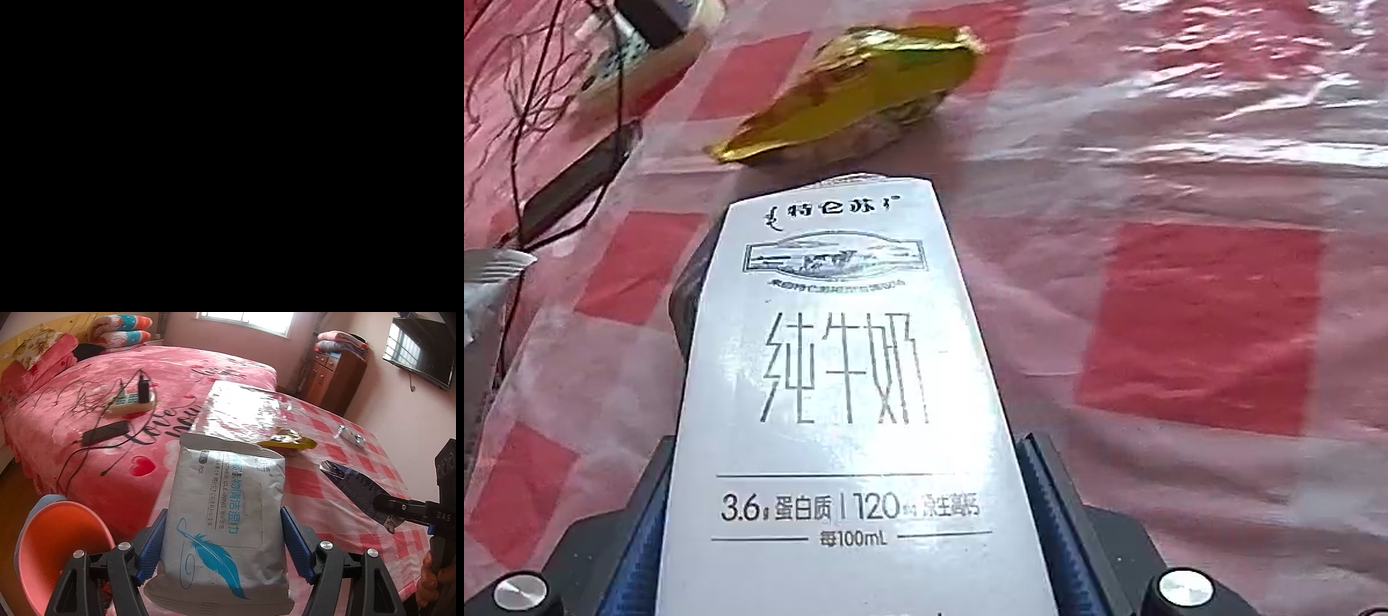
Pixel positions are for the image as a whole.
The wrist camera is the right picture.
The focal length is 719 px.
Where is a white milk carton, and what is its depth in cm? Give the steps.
Position in the image: (845, 446)
Endpoints: (674, 441), (1020, 469)
Size in pixels = √((1020 − 674)² + (469 − 441)²) = 347 px
True size ≈ 5.3 cm
Distance = focal length × true size / size in pixels = 719 × 5.3 / 347 = 11.0 cm
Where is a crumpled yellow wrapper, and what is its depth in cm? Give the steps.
Position in the image: (858, 78)
Endpoints: (812, 60), (886, 143)
Size in pixels = √((886 − 812)² + (143 − 60)²) = 111 px
True size ≈ 3.9 cm
Distance = focal length × true size / size in pixels = 719 × 3.9 / 111 = 25.3 cm
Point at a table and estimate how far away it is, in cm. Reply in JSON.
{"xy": [1379, 225], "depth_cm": 14.4}
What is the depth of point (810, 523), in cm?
9.5
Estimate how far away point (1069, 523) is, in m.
0.092
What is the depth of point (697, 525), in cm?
9.4
